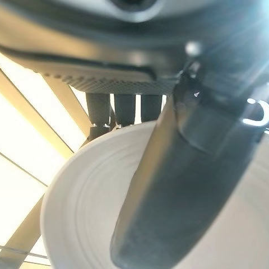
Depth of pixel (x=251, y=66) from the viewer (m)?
Somewhere near 0.051 m.

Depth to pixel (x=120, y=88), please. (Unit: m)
Somewhere near 0.080 m.

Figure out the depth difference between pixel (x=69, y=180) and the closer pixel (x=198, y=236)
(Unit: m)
Close to 0.046 m.

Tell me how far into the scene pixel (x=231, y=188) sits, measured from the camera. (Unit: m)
Roughly 0.066 m.

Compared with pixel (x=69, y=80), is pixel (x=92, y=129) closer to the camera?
no

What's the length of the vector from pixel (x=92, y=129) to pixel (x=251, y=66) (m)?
Best guess: 0.101 m.

